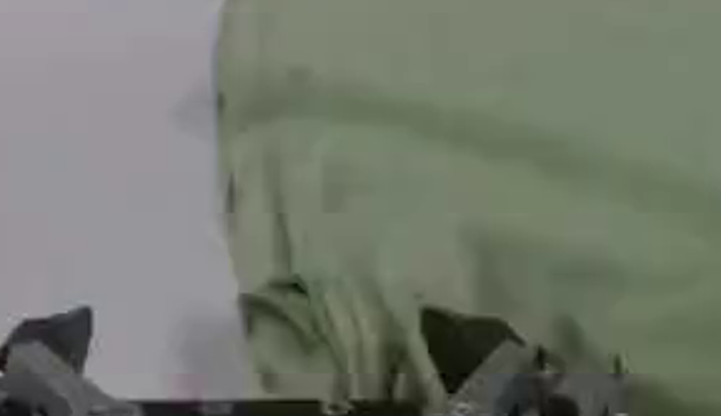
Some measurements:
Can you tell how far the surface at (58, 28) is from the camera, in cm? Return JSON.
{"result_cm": 40.7}
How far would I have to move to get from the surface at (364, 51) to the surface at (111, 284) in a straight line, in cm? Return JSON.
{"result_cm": 15.9}
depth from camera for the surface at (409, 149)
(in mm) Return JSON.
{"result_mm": 317}
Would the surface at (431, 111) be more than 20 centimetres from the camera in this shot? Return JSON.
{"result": true}
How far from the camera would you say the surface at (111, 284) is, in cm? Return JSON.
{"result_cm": 27.7}
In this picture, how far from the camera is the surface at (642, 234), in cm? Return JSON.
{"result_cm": 28.0}
